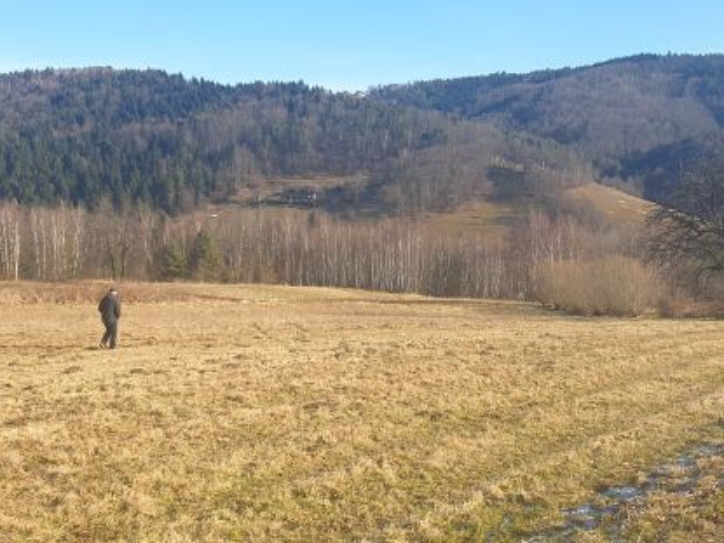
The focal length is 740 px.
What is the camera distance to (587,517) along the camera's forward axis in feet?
30.2

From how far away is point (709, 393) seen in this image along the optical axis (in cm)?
1733

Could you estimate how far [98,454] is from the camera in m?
11.4

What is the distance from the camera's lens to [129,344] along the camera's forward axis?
26.2 m

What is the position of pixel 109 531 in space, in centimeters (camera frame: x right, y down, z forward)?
(-287, 295, 842)

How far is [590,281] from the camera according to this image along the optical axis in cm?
5136

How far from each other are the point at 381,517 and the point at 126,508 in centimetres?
315

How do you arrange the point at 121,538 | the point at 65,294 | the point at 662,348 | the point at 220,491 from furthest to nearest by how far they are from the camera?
the point at 65,294
the point at 662,348
the point at 220,491
the point at 121,538

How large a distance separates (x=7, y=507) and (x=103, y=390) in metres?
7.21

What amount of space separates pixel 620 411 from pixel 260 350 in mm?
12040

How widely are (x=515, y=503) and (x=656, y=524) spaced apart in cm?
171

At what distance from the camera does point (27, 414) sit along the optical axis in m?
13.6

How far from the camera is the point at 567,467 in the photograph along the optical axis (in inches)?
445

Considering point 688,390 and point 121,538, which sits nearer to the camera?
point 121,538

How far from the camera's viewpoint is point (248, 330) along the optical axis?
103 feet

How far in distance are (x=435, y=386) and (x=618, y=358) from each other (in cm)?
779

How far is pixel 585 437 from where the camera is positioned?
1324 centimetres

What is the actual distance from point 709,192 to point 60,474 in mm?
50438

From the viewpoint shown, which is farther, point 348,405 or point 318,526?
point 348,405

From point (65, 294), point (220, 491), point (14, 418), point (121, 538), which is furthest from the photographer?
point (65, 294)

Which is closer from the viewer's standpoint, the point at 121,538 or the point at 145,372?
the point at 121,538

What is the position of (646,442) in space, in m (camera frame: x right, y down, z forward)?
(4.94, 2.97, 12.86)

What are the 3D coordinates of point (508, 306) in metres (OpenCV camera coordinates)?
(11.84, 2.83, 59.86)
